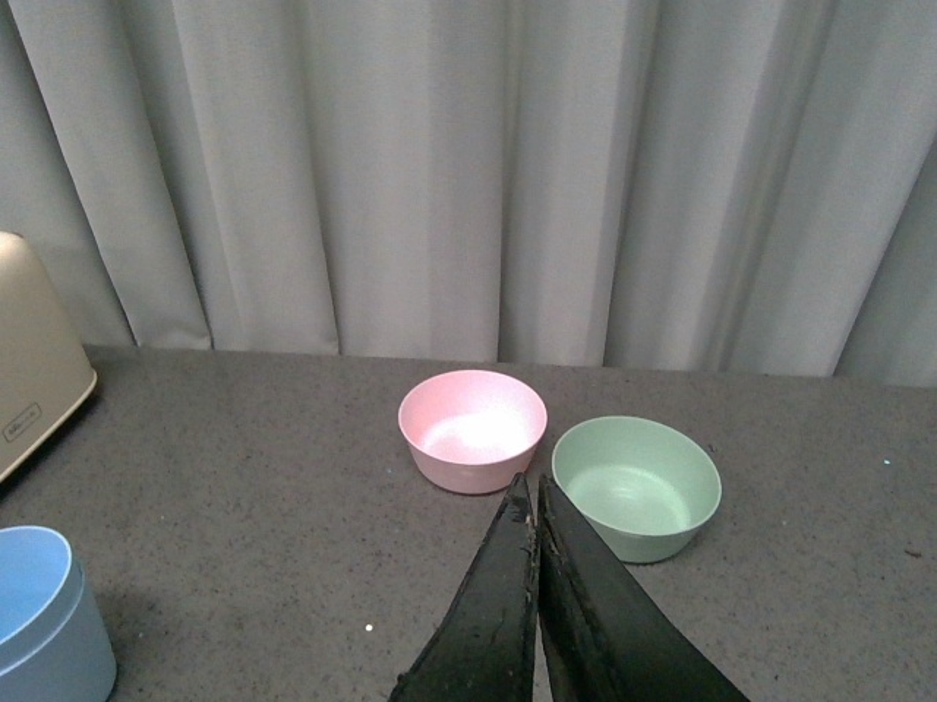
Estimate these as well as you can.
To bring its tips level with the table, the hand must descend 26.8cm.
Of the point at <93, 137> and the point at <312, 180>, the point at <93, 137> is higher.
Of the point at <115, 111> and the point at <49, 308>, the point at <49, 308> is lower.
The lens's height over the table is 34.1cm.
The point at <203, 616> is 0.0cm above the table.
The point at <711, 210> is 17.0cm above the table.
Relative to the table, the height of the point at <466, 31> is 31.4cm.
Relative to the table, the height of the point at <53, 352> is 7.3cm.
